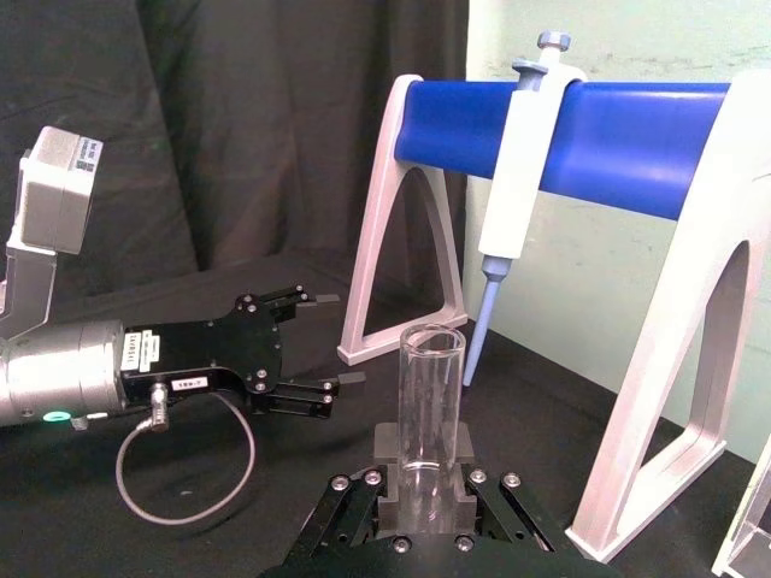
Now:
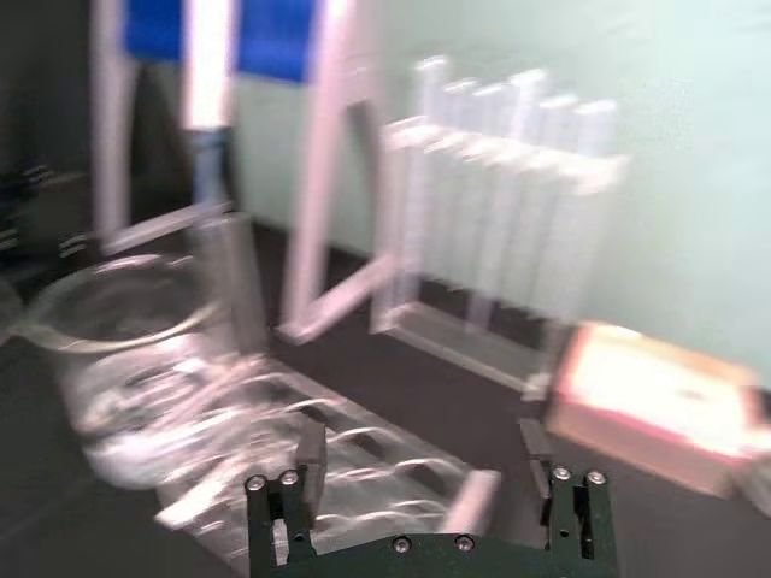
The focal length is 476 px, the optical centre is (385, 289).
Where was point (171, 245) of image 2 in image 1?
hidden
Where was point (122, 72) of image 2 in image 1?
[392, 178]
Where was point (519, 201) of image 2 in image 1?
out of view
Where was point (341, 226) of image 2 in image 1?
[578, 337]
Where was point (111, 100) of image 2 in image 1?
[377, 207]
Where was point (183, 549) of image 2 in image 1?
out of view
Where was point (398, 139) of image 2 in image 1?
out of view
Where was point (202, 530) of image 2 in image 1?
out of view
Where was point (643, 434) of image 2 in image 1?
out of view
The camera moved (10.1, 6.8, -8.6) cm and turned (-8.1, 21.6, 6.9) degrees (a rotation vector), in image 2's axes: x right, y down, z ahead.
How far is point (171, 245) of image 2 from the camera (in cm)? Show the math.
In image 1: hidden, so can't triangulate
Depth by eye ≈ 56.7 cm
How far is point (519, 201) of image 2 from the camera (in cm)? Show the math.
In image 1: out of view, so can't triangulate
Depth by eye ≈ 74.1 cm
